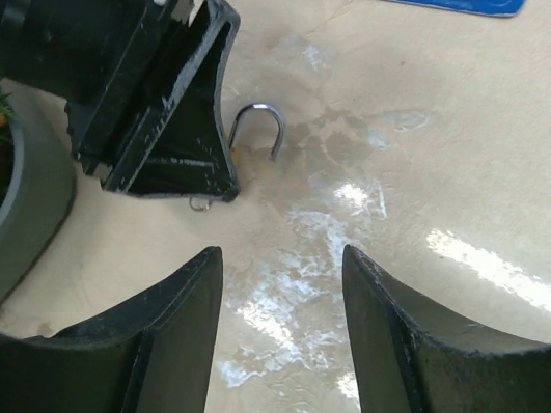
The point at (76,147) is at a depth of 179 mm.
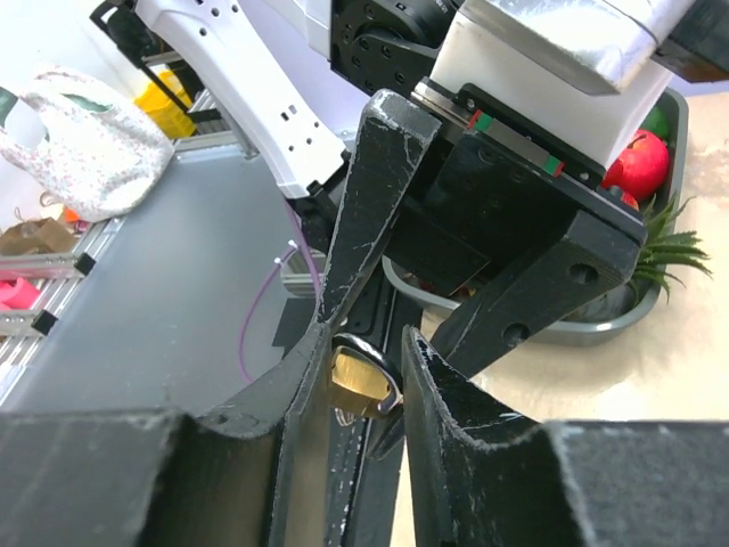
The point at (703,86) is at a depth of 568 mm.
